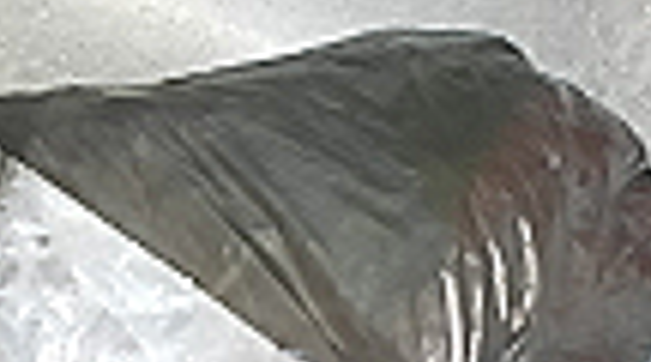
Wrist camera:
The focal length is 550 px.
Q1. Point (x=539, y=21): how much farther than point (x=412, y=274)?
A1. About 372 millimeters

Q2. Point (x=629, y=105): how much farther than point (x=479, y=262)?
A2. About 408 millimeters

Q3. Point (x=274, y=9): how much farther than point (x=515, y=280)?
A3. About 275 millimeters

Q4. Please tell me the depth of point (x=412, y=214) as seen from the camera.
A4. About 135 millimeters

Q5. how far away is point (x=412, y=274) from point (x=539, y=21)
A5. About 441 millimeters

